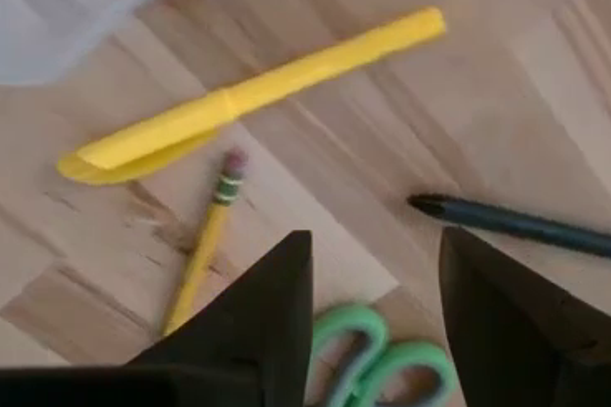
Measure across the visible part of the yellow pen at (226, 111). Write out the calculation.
Real size ≈ 13.6 cm
Opposite edges: (73, 178), (442, 18)
Apparent size = √((442 - 73)² + (178 - 18)²) = 402 px
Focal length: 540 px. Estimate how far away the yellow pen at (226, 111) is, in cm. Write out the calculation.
Distance from the camera = focal length · real size / apparent size = 540 · 13.6 / 402 = 18.3 cm
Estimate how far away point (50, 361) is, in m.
0.23
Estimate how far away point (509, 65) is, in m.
0.19
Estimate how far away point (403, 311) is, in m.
0.23
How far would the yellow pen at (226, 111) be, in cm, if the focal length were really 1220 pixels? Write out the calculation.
Distance from the camera = focal length · real size / apparent size = 1220 · 13.6 / 402 = 41.3 cm
